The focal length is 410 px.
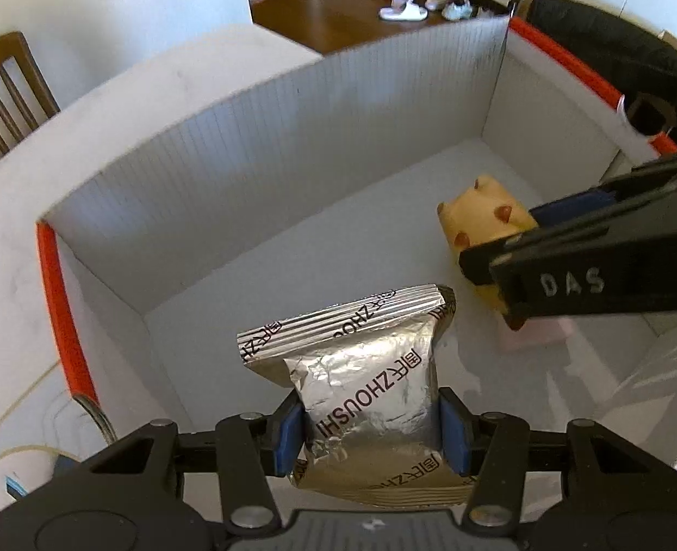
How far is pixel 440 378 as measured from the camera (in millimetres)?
211

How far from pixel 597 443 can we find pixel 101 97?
0.495m

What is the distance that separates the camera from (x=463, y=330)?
22.3 cm

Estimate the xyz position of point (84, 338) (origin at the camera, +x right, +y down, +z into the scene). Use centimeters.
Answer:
(-9.9, 2.3, 13.3)

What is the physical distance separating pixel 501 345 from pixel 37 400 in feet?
1.016

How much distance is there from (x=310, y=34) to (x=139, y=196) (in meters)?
1.921

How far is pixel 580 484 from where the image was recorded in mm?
58

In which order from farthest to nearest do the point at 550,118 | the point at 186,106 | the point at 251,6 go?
the point at 251,6
the point at 186,106
the point at 550,118

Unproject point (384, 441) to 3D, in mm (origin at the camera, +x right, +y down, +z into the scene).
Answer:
(15, 56, 129)

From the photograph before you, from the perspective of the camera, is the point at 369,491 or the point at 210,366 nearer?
the point at 369,491

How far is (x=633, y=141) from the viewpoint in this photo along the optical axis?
166 millimetres

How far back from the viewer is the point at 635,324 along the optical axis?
212mm

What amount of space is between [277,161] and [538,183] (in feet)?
0.589

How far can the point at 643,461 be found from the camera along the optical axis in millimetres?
60

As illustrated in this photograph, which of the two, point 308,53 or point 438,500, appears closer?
point 438,500

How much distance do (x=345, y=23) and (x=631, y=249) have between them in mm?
2115

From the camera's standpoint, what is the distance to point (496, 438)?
84mm

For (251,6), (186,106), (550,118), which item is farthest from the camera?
(251,6)

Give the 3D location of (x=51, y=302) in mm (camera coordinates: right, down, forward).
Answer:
(-111, 8, 127)

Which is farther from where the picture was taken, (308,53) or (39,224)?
(308,53)

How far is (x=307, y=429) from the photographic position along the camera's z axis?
0.132m

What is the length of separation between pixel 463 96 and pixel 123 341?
0.251 meters

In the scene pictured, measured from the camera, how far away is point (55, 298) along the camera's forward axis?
13.0 cm
